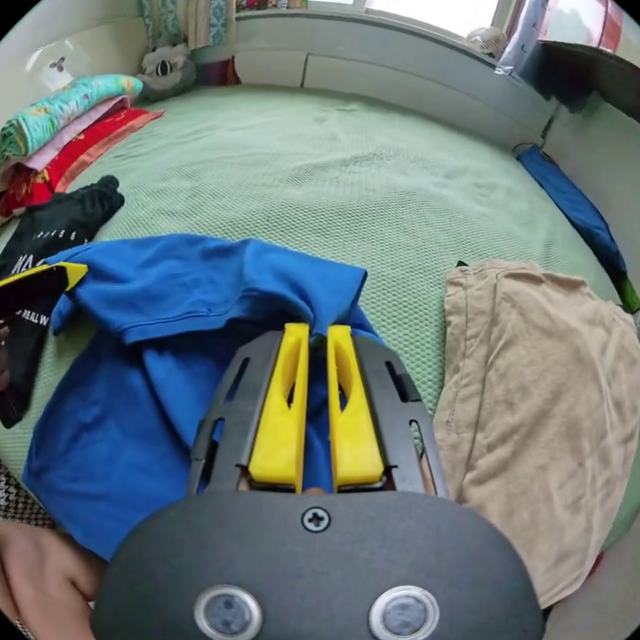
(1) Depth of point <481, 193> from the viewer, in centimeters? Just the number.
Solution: 52
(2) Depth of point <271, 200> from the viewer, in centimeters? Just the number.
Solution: 38
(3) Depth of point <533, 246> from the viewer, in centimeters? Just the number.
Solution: 43
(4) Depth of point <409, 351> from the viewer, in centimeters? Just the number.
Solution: 26
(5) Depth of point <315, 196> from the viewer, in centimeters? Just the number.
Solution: 40
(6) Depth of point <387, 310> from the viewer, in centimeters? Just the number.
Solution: 29
